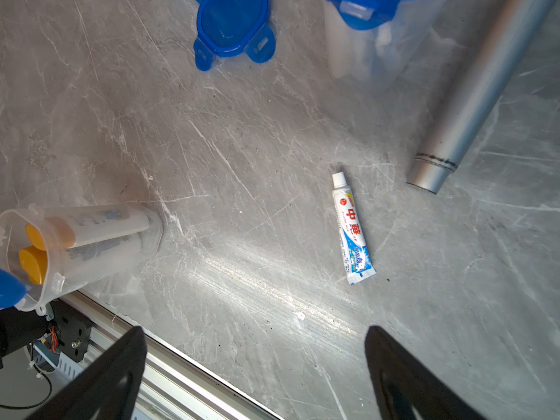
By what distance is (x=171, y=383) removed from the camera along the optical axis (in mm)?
322

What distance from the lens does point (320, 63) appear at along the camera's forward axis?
0.247 metres

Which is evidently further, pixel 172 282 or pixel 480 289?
pixel 172 282

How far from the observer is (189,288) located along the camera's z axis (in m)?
0.302

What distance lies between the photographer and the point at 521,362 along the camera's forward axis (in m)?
0.235

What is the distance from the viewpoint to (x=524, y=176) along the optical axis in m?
0.222

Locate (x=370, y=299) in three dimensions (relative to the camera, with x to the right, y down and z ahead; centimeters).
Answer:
(9.1, 8.6, 25.7)

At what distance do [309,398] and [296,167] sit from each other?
0.806ft

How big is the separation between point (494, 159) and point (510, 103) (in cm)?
4.4

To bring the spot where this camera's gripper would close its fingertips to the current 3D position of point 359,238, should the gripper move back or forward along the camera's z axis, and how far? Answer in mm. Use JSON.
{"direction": "forward", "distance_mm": 142}

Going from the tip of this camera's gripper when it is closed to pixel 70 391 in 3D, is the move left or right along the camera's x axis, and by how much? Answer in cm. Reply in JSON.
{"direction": "left", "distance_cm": 4.7}

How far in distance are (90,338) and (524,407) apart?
0.534m

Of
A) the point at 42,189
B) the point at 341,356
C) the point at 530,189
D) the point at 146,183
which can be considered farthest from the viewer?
the point at 42,189

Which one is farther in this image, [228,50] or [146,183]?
[146,183]

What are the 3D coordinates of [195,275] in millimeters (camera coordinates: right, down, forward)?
(-112, 79, 298)

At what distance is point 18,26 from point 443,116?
2.006ft

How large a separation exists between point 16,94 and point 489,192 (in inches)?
25.86

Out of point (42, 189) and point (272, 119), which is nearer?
point (272, 119)

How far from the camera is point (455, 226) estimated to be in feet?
0.772

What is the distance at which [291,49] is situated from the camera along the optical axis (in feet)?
0.823

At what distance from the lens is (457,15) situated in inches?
8.66

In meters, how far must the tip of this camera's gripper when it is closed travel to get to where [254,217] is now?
0.185

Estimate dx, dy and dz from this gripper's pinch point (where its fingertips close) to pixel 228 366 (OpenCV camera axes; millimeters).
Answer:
(-58, 138, 203)

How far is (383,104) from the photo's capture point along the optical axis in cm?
23.8

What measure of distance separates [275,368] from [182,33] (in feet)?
1.298

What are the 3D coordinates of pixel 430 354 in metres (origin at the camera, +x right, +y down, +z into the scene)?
(0.144, 0.130, 0.249)

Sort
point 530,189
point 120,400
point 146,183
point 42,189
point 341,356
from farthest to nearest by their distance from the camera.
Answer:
point 42,189 → point 146,183 → point 341,356 → point 530,189 → point 120,400
